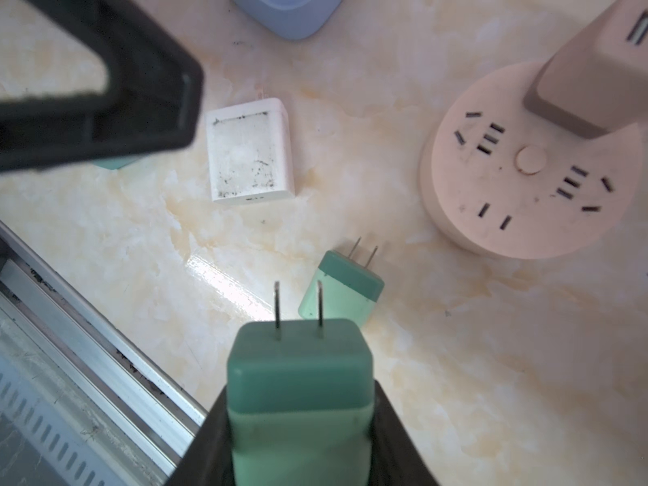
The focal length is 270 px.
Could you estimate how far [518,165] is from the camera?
0.16m

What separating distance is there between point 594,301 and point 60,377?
40.3 cm

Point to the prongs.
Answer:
(320, 305)

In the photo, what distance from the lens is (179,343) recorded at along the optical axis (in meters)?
0.21

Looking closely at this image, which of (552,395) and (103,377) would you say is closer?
(552,395)

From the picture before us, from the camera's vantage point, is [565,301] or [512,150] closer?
[512,150]

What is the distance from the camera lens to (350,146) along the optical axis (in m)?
0.20

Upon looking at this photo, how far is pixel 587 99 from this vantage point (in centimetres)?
13.5

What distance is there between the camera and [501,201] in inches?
6.34

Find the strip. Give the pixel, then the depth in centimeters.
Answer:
(502, 227), 16.1 centimeters

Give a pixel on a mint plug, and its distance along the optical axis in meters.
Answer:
(297, 361), 0.066 meters

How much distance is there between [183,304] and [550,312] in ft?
0.84

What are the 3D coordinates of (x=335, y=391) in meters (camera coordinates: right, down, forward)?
(0.003, 0.034, 0.067)

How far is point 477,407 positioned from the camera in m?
0.19

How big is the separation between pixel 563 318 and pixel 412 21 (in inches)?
8.09

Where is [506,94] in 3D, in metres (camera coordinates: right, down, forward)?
(0.099, -0.076, 0.161)

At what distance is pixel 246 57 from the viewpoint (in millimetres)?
204

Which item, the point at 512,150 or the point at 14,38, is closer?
the point at 512,150

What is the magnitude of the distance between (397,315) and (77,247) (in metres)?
0.27

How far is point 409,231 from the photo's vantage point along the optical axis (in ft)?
0.63
